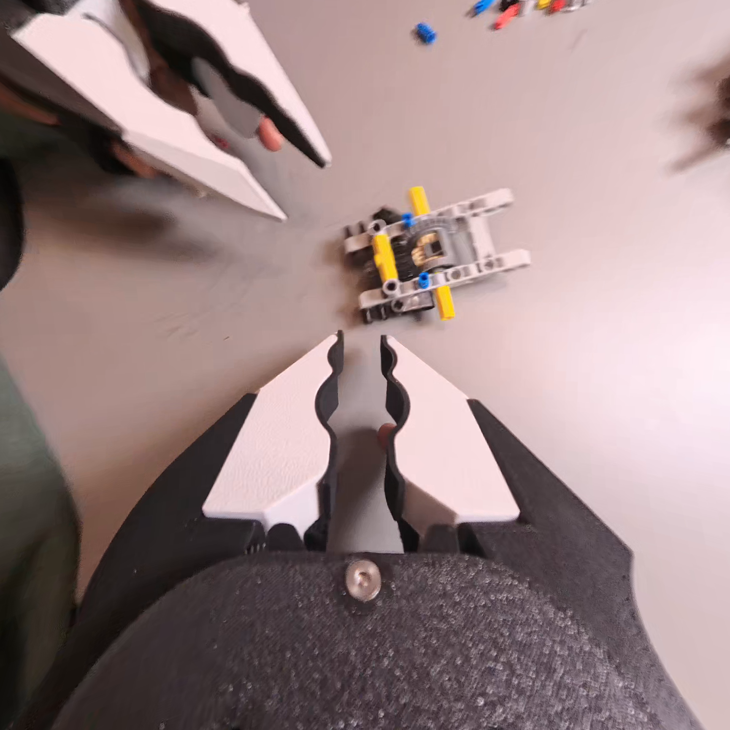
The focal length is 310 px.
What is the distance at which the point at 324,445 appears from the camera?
7.8cm

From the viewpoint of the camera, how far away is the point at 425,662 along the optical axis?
0.135ft

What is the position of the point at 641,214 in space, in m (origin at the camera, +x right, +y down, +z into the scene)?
(0.146, -0.079, 0.162)

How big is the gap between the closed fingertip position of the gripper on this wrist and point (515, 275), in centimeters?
8.9

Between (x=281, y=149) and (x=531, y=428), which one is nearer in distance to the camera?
(x=531, y=428)

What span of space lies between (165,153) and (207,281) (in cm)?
7.7

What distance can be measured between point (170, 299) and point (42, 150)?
16.2 centimetres

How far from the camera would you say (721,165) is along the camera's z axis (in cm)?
16.0

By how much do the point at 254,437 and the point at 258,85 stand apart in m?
0.152

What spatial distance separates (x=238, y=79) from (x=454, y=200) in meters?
0.120

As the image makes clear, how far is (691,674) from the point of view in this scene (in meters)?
0.128

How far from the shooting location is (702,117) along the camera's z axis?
0.165 metres

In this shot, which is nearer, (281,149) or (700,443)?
(700,443)

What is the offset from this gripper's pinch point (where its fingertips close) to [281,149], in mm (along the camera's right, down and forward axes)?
(-55, -127, 48)

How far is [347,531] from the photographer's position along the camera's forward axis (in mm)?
157

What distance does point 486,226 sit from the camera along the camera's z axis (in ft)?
0.518

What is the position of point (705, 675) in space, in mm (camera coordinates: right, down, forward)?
(142, 129, 127)

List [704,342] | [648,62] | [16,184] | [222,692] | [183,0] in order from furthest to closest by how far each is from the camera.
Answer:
[16,184], [648,62], [704,342], [183,0], [222,692]

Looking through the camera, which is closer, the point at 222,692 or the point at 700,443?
the point at 222,692

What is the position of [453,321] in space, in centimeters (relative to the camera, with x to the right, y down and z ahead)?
(4.8, -2.4, 16.7)

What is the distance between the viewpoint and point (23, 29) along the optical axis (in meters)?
0.108

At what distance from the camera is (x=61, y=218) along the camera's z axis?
0.217m

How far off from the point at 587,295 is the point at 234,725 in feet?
0.643

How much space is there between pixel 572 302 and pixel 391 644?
0.172 metres

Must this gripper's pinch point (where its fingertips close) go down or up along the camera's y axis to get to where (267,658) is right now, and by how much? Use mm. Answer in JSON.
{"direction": "down", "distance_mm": 54}

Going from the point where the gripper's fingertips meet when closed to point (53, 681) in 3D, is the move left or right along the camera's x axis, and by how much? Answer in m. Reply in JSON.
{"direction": "left", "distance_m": 0.043}

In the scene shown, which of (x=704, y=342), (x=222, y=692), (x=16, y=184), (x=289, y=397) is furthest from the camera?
(x=16, y=184)
